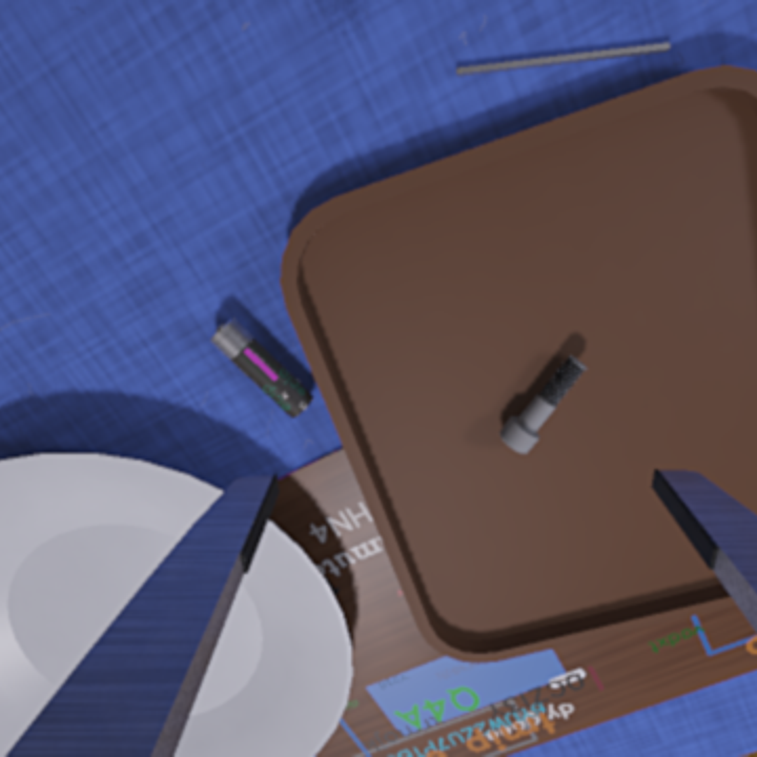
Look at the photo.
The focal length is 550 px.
> Before approaching the driver bit seen at (562, 59), how far must I move horizontally and vertically to be lined up? In m, please. Just the number. Positive means left and up.
(-0.044, 0.098)
> Estimate how much forward motion is left before the fingertips draw even with the battery seen at (261, 366). In m, please. Just the number.
0.117
> Please report the up or down distance, in the wrist camera image, between the gripper's pointing line and the tray seen at (608, 280). In m, please. Just the number. Count up as positive.
0.017
